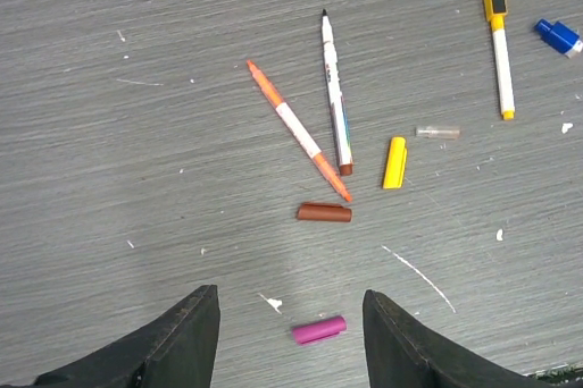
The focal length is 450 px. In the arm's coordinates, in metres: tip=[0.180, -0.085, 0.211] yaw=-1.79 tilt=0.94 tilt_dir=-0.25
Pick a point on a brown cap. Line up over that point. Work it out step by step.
Brown cap: at (311, 210)
Going straight down, the gripper lands at: (280, 282)
Error right in the image ≈ 0.023 m
Error up in the image ≈ 0.056 m
Image right, in the arm's axes = (cos(yaw), sin(yaw)) = (cos(-1.79), sin(-1.79)) = (-0.217, -0.976)
Image up, in the arm's axes = (-sin(yaw), cos(yaw)) = (0.976, -0.217)
Move = error right · image right + error up · image up = 0.023 · (-0.217, -0.976) + 0.056 · (0.976, -0.217) = (0.050, -0.035) m
Goal = tip + move = (0.180, -0.085) + (0.050, -0.035) = (0.230, -0.120) m
Length of the move = √(0.050² + (-0.035)²) = 0.061 m
Lined up before moving (within 0.02 m)? 0.061 ≥ 0.02, so no
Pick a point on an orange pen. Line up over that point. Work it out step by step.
Orange pen: at (271, 93)
Going straight down, the gripper lands at: (280, 282)
Error right in the image ≈ -0.009 m
Error up in the image ≈ 0.149 m
Image right, in the arm's axes = (cos(yaw), sin(yaw)) = (cos(-1.79), sin(-1.79)) = (-0.217, -0.976)
Image up, in the arm's axes = (-sin(yaw), cos(yaw)) = (0.976, -0.217)
Move = error right · image right + error up · image up = -0.009 · (-0.217, -0.976) + 0.149 · (0.976, -0.217) = (0.147, -0.024) m
Goal = tip + move = (0.180, -0.085) + (0.147, -0.024) = (0.327, -0.109) m
Length of the move = √(0.147² + (-0.024)²) = 0.149 m
Lined up before moving (within 0.02 m)? 0.149 ≥ 0.02, so no
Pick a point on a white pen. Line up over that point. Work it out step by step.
White pen: at (339, 119)
Going straight down, the gripper lands at: (280, 282)
Error right in the image ≈ 0.045 m
Error up in the image ≈ 0.128 m
Image right, in the arm's axes = (cos(yaw), sin(yaw)) = (cos(-1.79), sin(-1.79)) = (-0.217, -0.976)
Image up, in the arm's axes = (-sin(yaw), cos(yaw)) = (0.976, -0.217)
Move = error right · image right + error up · image up = 0.045 · (-0.217, -0.976) + 0.128 · (0.976, -0.217) = (0.115, -0.072) m
Goal = tip + move = (0.180, -0.085) + (0.115, -0.072) = (0.295, -0.157) m
Length of the move = √(0.115² + (-0.072)²) = 0.136 m
Lined up before moving (within 0.02 m)? 0.136 ≥ 0.02, so no
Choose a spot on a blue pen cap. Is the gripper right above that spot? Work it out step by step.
Blue pen cap: at (559, 36)
Going straight down, the gripper lands at: (280, 282)
Error right in the image ≈ 0.222 m
Error up in the image ≈ 0.198 m
Image right, in the arm's axes = (cos(yaw), sin(yaw)) = (cos(-1.79), sin(-1.79)) = (-0.217, -0.976)
Image up, in the arm's axes = (-sin(yaw), cos(yaw)) = (0.976, -0.217)
Move = error right · image right + error up · image up = 0.222 · (-0.217, -0.976) + 0.198 · (0.976, -0.217) = (0.145, -0.260) m
Goal = tip + move = (0.180, -0.085) + (0.145, -0.260) = (0.325, -0.345) m
Length of the move = √(0.145² + (-0.260)²) = 0.298 m
Lined up (within 0.02 m)? 0.298 ≥ 0.02, so no
